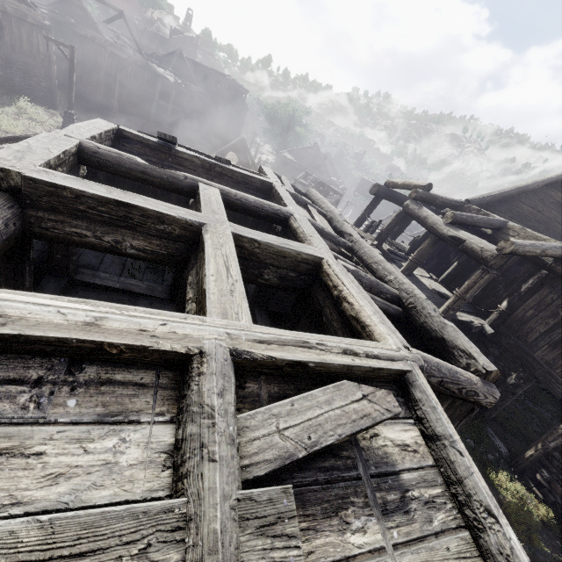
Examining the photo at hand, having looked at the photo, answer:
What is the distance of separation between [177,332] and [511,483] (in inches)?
382

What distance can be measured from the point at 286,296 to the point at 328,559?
317 inches

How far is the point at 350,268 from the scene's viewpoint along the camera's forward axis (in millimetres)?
5258

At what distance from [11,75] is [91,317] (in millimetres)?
28755

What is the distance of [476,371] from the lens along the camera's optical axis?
14.3 feet

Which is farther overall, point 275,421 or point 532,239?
point 532,239

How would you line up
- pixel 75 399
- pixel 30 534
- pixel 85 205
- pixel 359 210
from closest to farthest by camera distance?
pixel 30 534, pixel 75 399, pixel 85 205, pixel 359 210

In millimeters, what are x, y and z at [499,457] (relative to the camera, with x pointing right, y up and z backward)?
(6273, -5061, -8078)

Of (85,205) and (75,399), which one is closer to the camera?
(75,399)

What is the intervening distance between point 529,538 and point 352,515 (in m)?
7.73

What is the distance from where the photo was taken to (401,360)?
311 cm

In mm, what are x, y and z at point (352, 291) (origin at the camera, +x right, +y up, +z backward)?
(1069, -164, -4199)

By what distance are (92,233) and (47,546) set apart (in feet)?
11.1

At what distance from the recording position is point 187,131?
39.7 meters

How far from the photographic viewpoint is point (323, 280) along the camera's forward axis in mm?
4781

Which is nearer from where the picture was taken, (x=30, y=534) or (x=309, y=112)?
(x=30, y=534)

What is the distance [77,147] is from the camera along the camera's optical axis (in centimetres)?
482

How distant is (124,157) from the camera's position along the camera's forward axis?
5.12 metres

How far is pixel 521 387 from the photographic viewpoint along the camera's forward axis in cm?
828

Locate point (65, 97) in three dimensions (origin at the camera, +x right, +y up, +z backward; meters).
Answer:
(-21.82, 18.53, -28.44)

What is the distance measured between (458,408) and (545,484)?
5931 millimetres

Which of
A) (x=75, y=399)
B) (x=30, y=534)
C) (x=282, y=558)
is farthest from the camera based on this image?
(x=75, y=399)

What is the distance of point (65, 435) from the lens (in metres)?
1.58
